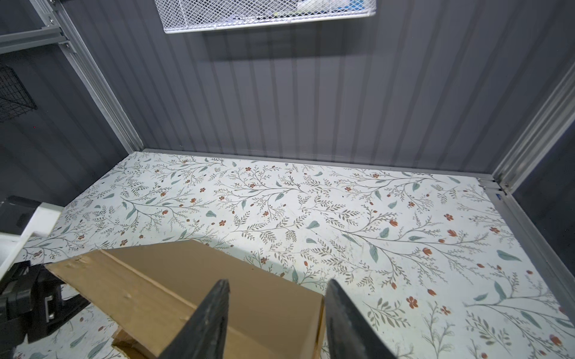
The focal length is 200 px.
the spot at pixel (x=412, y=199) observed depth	0.479 m
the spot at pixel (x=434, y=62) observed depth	0.423 m
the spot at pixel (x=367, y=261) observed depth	0.388 m
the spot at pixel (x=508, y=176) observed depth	0.500 m
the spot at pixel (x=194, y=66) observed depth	0.568 m
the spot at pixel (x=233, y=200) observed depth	0.544 m
